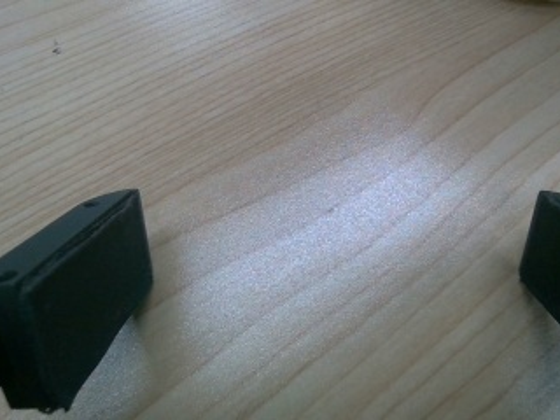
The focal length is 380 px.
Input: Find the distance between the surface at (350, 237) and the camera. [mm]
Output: 100 mm
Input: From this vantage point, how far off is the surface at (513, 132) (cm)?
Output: 10.9 cm
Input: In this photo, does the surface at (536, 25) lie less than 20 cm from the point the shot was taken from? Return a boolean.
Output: true
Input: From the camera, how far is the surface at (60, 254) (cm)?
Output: 6.3 cm
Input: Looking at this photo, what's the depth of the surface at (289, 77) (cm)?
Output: 12.1 cm
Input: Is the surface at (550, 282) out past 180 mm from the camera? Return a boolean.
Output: false
